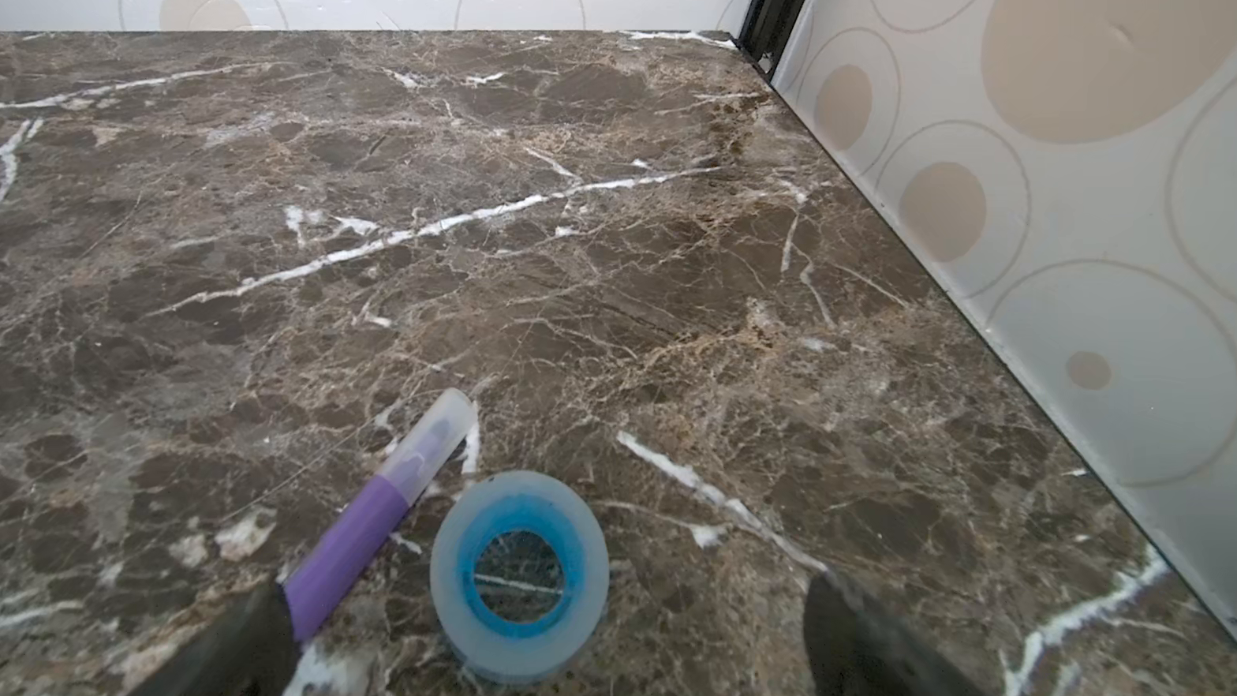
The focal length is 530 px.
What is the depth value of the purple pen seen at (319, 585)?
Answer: Roughly 0.144 m from the viewpoint.
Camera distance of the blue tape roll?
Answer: Roughly 0.135 m from the viewpoint.
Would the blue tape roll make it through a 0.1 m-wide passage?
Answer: yep
